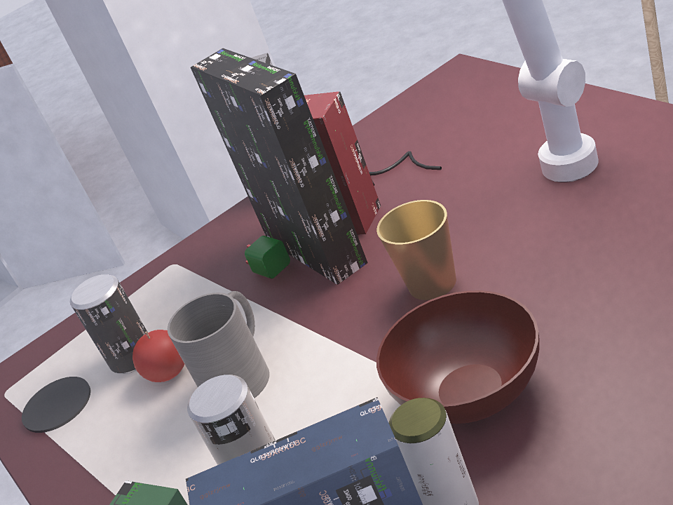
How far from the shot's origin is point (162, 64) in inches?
89.20

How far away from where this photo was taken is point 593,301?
111.0 cm

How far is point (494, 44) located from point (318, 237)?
82.28 inches

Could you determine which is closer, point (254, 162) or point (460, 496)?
point (460, 496)

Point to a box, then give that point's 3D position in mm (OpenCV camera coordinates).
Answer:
(281, 160), at (-67, -112, 1194)

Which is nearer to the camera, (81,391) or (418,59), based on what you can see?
(81,391)

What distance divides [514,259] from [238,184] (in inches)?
54.04

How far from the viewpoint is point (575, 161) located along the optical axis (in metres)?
1.286

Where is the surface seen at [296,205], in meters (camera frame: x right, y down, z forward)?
(-0.050, -0.060, 1.240)

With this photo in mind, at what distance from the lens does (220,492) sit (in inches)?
29.58

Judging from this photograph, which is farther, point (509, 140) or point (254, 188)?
point (509, 140)

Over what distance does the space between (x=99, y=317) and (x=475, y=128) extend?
641mm

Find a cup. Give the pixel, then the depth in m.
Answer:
(423, 255), 1.154 m

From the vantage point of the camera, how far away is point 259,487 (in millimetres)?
742

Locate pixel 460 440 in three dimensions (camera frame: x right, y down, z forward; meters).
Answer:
(0.128, 0.194, 1.008)

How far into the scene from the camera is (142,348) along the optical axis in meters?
1.210

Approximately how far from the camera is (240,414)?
3.207 ft

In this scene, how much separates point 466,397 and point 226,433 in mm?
260

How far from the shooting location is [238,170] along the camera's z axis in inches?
53.28
